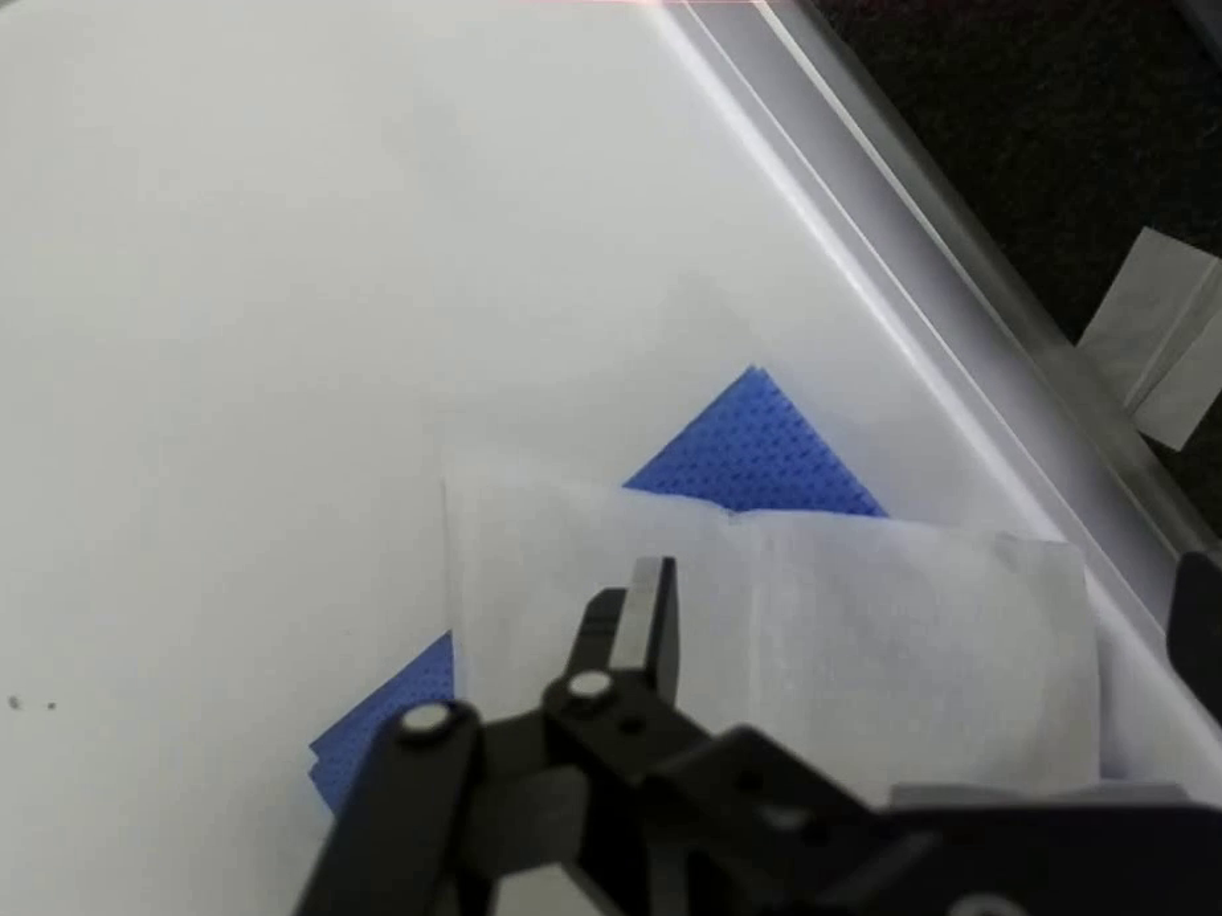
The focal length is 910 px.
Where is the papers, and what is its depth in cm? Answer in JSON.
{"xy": [885, 636], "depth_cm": 19.2}
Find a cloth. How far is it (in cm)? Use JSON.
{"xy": [753, 450], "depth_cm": 19.3}
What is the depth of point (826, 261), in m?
0.188
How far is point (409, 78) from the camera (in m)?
0.208
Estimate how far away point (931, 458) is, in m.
0.190
